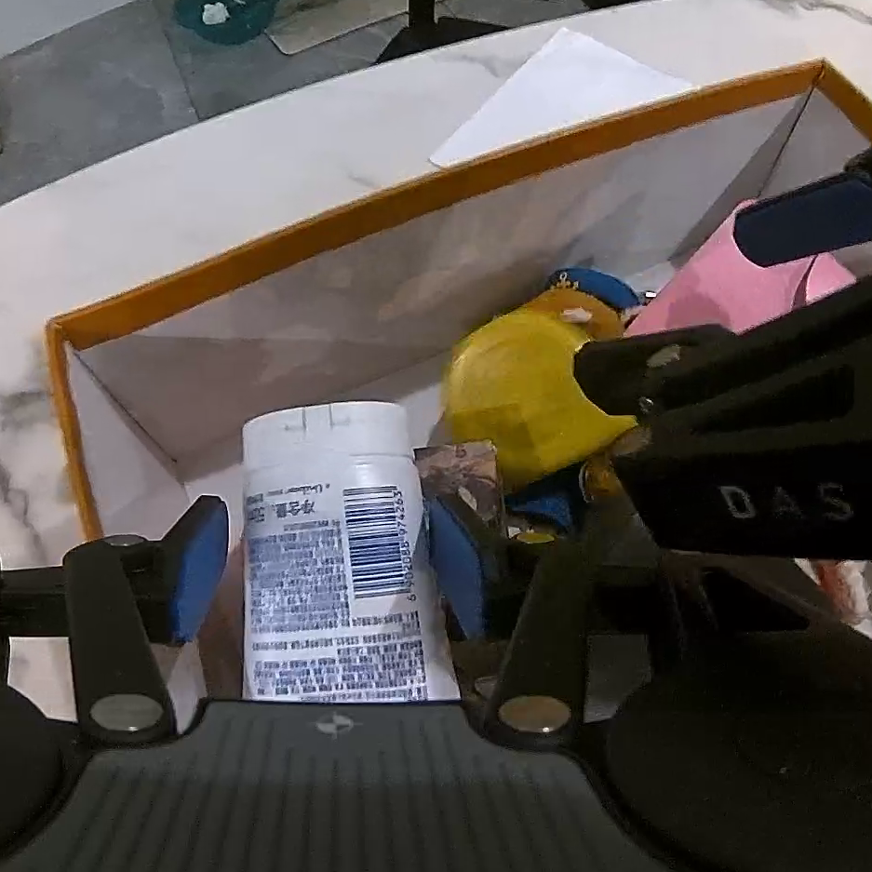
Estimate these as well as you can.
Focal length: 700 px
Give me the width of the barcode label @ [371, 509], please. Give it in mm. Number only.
12
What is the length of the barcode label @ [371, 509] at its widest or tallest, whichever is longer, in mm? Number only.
23
